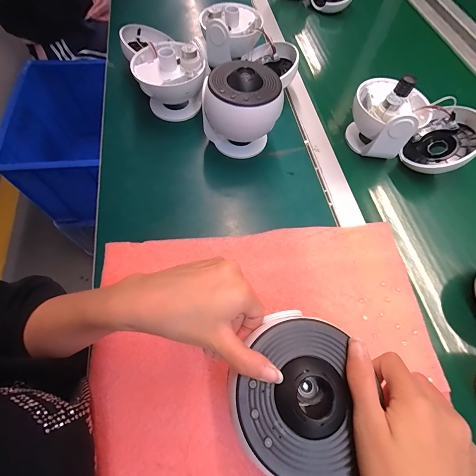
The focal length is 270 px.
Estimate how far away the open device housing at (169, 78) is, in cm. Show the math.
Edge pixels: (164, 33), (164, 120)
Actual size ≈ 15.2 cm
Apparent size = 120 - 33 = 87 px
Depth = focal length * actual size / apparent size = 270 * 15.2 / 87 = 47.2 cm
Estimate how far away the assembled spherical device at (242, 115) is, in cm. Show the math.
Edge pixels: (240, 60), (240, 159)
Actual size ≈ 15.7 cm
Apparent size = 159 - 60 = 99 px
Depth = focal length * actual size / apparent size = 270 * 15.7 / 99 = 42.8 cm
